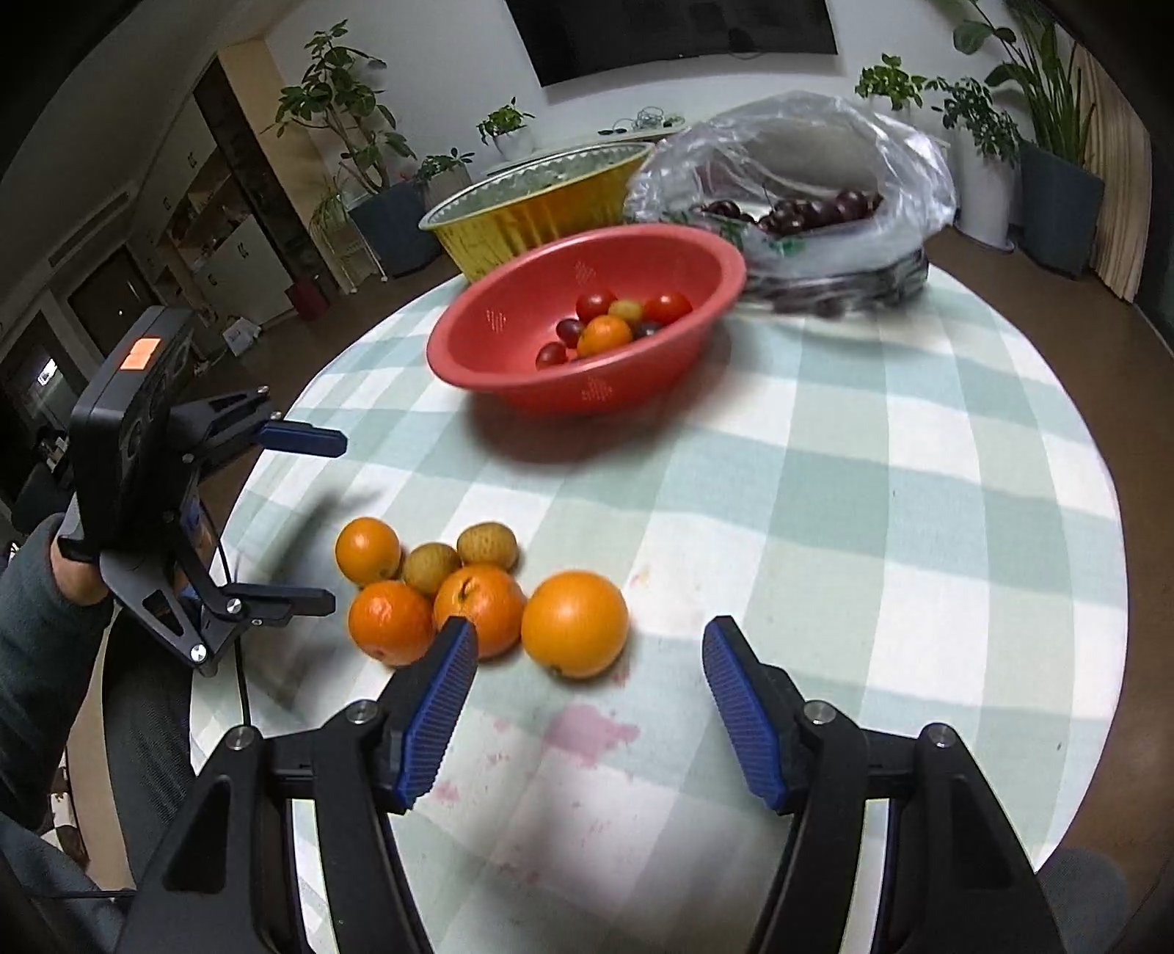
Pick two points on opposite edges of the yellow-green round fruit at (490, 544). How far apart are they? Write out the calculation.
True size ~ 2.8 cm
Opposite edges: (457, 540), (518, 549)
Size in pixels = sqrt((518 - 457)**2 + (549 - 540)**2) = 62 px
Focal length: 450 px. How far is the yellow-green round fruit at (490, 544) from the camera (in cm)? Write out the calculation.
Depth = focal length * true size / size in pixels = 450 * 2.8 / 62 = 20.3 cm
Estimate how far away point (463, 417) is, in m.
0.29
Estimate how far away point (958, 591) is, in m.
0.13
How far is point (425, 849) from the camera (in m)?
0.13
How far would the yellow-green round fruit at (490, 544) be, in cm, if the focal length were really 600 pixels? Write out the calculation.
Depth = focal length * true size / size in pixels = 600 * 2.8 / 62 = 27.1 cm
